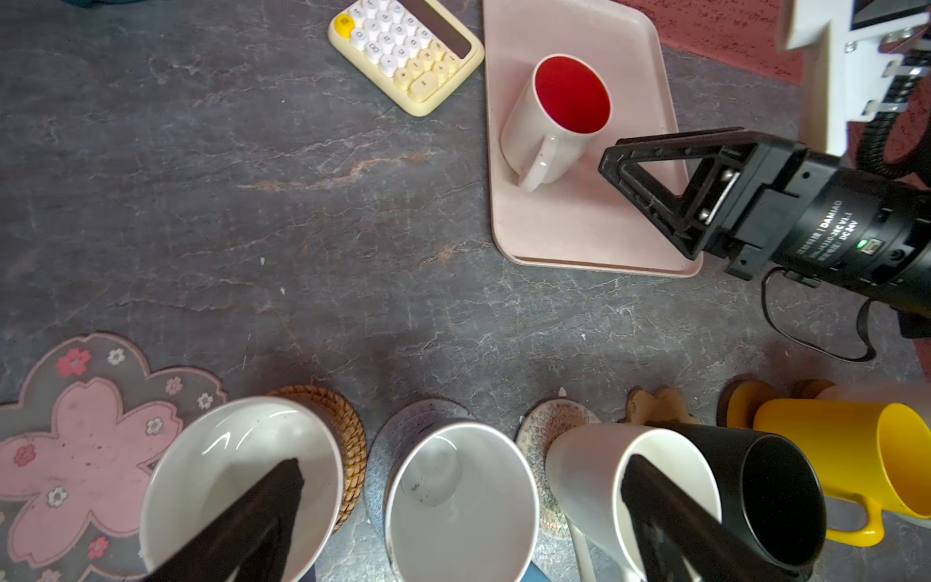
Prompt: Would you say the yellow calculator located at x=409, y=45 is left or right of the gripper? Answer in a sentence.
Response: To grasp the yellow calculator located at x=409, y=45, the jaws have to slide left.

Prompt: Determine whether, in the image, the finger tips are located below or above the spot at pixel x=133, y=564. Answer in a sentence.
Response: In the image, the finger tips are above the spot at pixel x=133, y=564.

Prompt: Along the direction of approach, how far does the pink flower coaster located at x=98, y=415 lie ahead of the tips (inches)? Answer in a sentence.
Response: The gripper's remaining advance to be level with the pink flower coaster located at x=98, y=415 is 4.1 inches.

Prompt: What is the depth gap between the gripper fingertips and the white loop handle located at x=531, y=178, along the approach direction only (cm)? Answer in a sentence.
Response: For the fingertips to be even with the white loop handle located at x=531, y=178, the arm must advance 27.4 centimeters.

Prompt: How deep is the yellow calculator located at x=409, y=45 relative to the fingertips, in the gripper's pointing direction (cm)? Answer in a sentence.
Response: The forward offset of the yellow calculator located at x=409, y=45 from the gripper's fingertips along the approach axis is 34.9 centimeters.

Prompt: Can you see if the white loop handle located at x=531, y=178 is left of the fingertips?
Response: no

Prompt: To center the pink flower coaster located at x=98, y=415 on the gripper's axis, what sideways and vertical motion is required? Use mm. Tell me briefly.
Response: Move 243 millimeters left and 83 millimeters down.

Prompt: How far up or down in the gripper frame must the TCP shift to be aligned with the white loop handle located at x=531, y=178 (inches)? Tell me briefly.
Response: The gripper should go 1.3 inches up.

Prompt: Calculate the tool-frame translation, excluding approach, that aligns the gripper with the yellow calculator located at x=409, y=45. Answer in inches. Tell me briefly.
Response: Go 2.0 inches left and 5.7 inches up.

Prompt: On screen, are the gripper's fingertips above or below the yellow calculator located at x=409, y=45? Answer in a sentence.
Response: The gripper's fingertips appear below the yellow calculator located at x=409, y=45 in the camera image.

